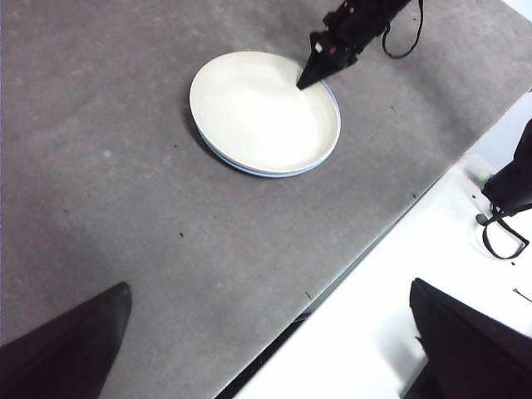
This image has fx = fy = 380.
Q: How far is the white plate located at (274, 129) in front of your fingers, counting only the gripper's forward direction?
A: 0.417 meters
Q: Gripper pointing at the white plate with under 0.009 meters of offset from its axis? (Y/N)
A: N
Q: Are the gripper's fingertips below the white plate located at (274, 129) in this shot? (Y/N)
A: Y
